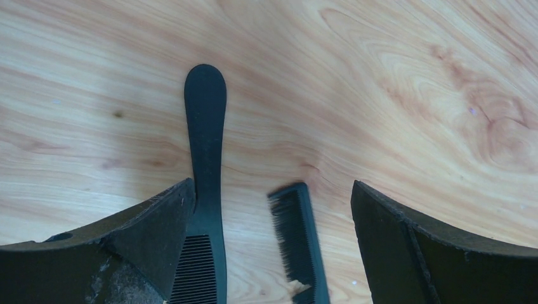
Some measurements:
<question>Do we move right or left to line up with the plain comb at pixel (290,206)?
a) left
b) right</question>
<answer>b</answer>
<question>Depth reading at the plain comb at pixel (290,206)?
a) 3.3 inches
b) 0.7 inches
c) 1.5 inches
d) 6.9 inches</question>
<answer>d</answer>
